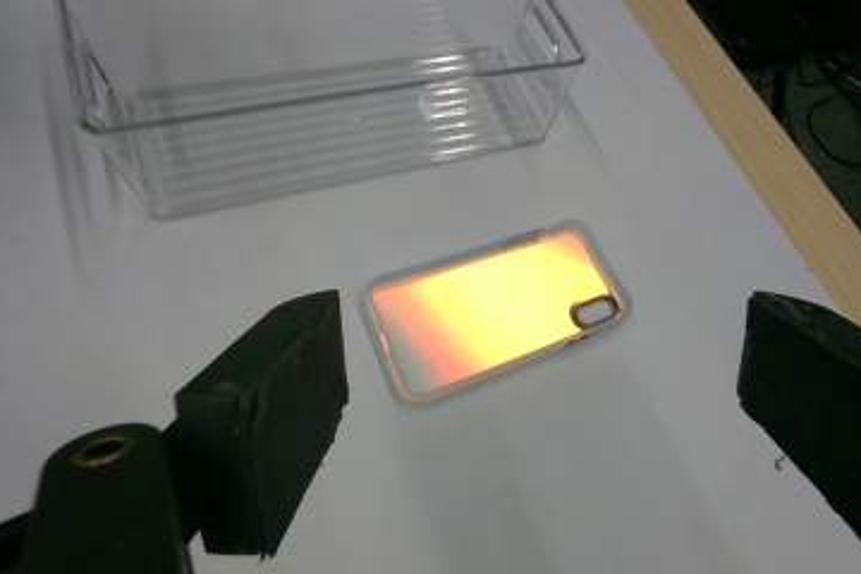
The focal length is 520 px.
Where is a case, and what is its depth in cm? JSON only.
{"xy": [496, 312], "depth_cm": 29.9}
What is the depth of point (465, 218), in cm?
32.3
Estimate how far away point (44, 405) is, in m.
0.232
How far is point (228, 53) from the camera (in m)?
0.340
